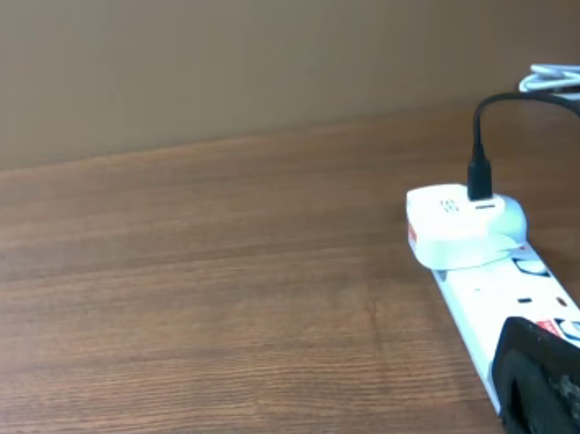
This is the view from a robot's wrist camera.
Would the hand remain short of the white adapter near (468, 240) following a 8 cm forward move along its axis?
yes
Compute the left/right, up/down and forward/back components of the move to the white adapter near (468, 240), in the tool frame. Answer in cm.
It's 14 cm to the right, 11 cm down and 20 cm forward in the gripper's frame.
